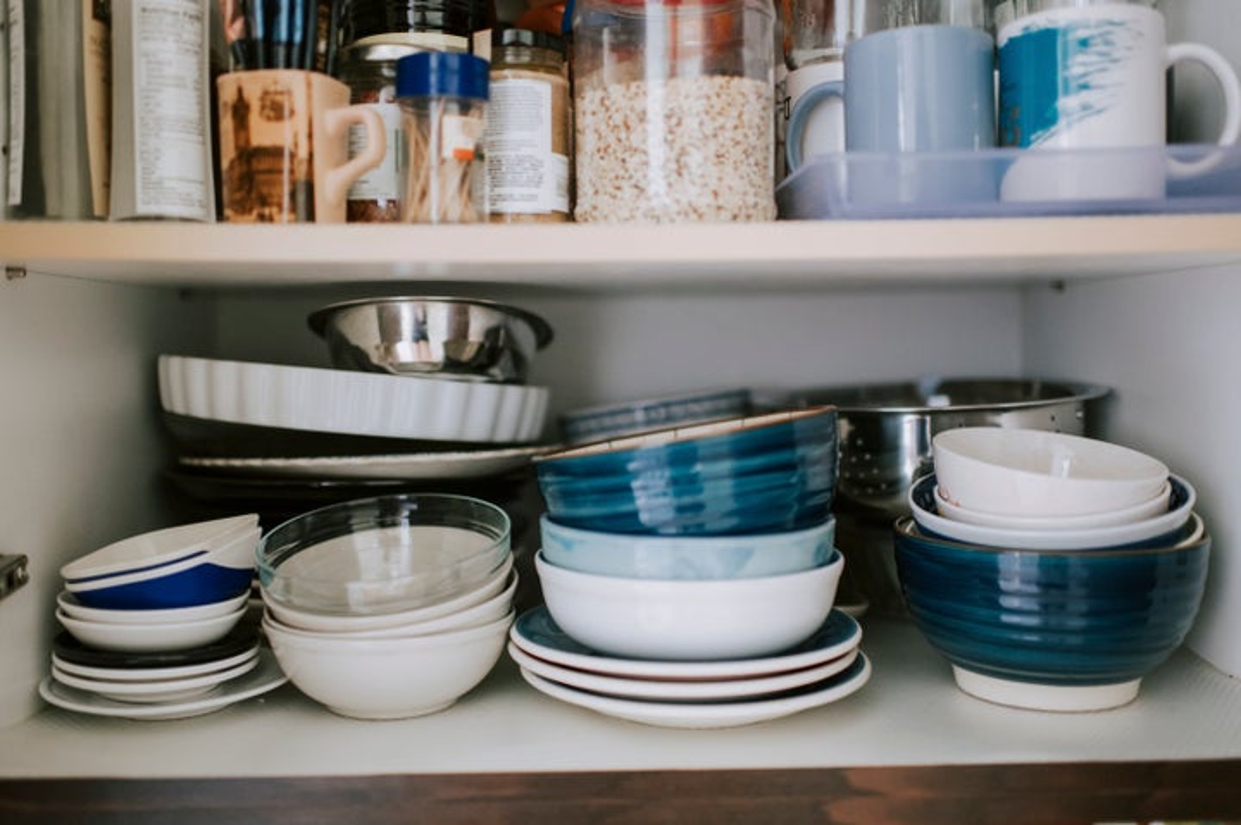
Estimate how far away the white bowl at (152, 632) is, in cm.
81.3
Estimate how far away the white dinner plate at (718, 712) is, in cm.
77.6
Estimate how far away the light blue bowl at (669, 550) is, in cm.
77.9
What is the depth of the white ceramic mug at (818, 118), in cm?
90.2
